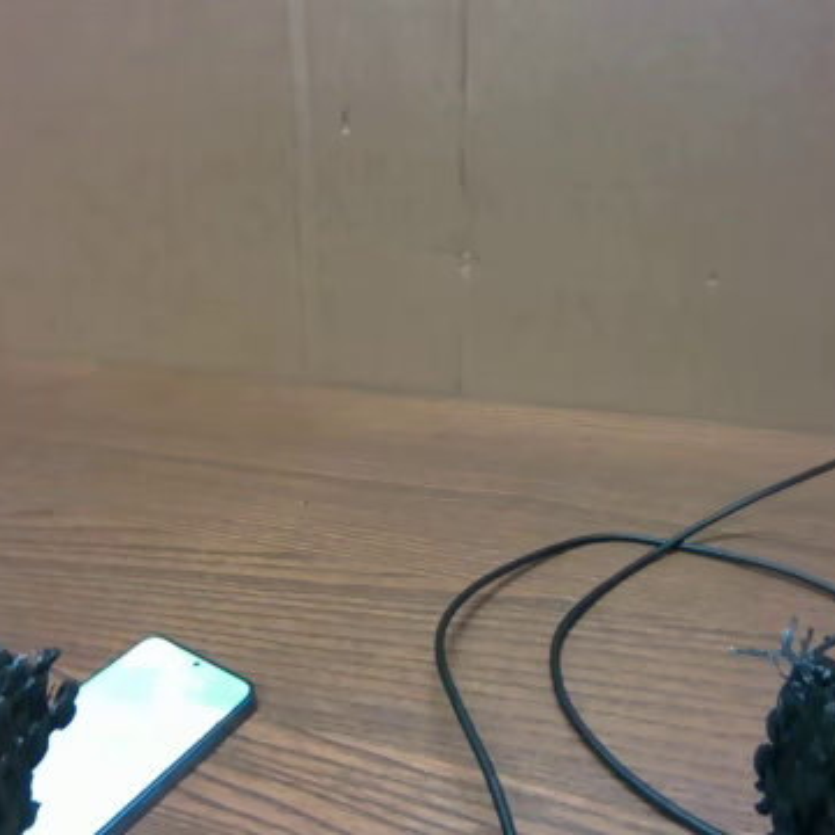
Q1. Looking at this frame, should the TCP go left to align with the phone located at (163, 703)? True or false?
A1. True.

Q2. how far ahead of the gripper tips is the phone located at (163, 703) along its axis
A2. 18.0 centimetres.

